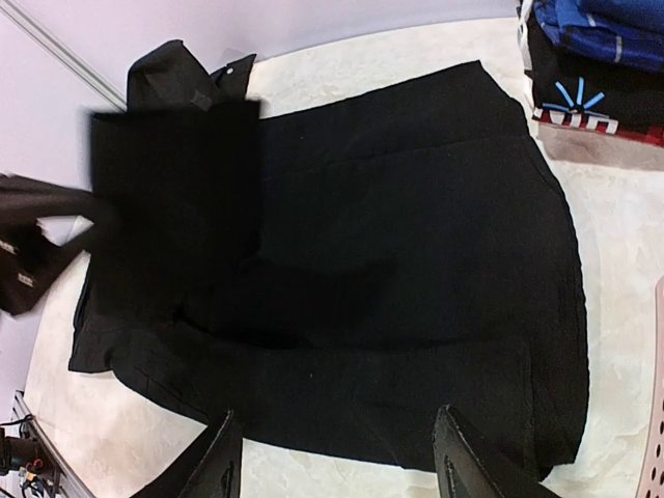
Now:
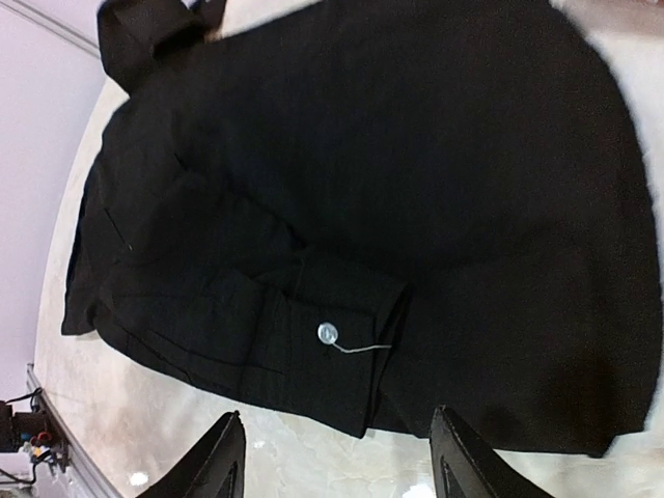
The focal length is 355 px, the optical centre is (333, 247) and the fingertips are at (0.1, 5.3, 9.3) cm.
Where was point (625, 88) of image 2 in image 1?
[576, 209]
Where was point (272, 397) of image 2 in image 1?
[287, 438]
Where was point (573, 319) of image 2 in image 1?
[518, 383]
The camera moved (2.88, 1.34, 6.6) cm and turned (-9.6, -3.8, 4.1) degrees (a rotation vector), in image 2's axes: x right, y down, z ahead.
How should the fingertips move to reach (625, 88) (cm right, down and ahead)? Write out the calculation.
Same point in image 1: (576, 209)
Lens distortion: too large to triangulate
Depth by eye ≈ 14.6 cm
Right of the camera ≈ 17.4 cm
Down from the camera ≈ -9.5 cm
Offset = (right, down, depth) - fingertips = (17.4, -9.5, 14.6) - (0.1, 5.3, 9.3) = (17.3, -14.8, 5.3) cm
Between the fingers? no
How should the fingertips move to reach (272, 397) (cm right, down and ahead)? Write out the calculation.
Same point in image 1: (287, 438)
Lens distortion: significant, but it mostly cancels in the depth
With the camera's turn undone = (287, 438) rotated by (9.6, 3.8, -4.1) degrees = (324, 368)
Parallax in x = 324 - 272 = 52 px
Pixels from centre = 324 - 333 = -9 px
Depth = (focal length · move right - pixels from centre · move ahead) / parallax = (355 · 2.88 - (-9) · 6.6) / 52 = (1022.4 - (-59.4)) / 52 = 1081.8 / 52 = 20.8 cm
Right of the camera ≈ -3.9 cm
Down from the camera ≈ 9.5 cm
Offset = (right, down, depth) - fingertips = (-3.9, 9.5, 20.8) - (0.1, 5.3, 9.3) = (-4.0, 4.2, 11.5) cm
Between the fingers? no
